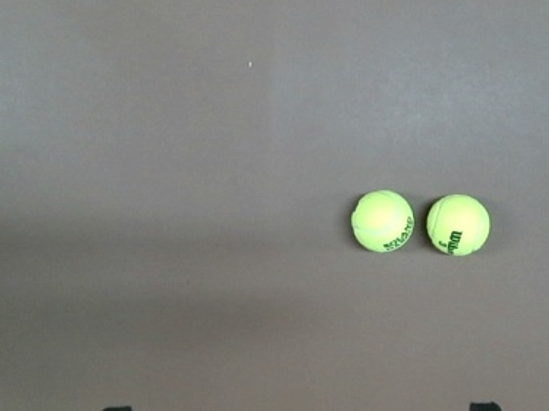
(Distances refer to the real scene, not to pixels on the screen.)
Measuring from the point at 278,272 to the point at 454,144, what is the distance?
250 millimetres

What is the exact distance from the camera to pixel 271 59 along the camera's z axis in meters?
0.64

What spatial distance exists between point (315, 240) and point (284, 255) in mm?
40

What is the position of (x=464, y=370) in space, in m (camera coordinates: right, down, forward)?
(0.226, 0.197, 0.651)

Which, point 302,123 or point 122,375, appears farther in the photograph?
point 122,375

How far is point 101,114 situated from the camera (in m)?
0.67

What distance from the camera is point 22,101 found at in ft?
2.21

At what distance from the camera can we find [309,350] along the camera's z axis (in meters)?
0.67

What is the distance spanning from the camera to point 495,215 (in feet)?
2.06

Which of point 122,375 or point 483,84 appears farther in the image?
point 122,375

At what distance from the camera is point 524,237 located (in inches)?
24.68

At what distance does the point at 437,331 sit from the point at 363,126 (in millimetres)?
255

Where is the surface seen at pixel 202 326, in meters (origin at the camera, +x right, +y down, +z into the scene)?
(-0.083, 0.143, 0.680)

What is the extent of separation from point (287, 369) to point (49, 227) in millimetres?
323

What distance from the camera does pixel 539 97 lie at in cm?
60.8

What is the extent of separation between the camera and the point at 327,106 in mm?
636

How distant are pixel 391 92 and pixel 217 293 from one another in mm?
306

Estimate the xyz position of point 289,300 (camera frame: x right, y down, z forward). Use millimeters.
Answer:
(18, 111, 665)

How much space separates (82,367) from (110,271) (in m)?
0.12

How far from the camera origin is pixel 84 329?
0.70 m

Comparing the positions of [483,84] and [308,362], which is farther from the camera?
[308,362]
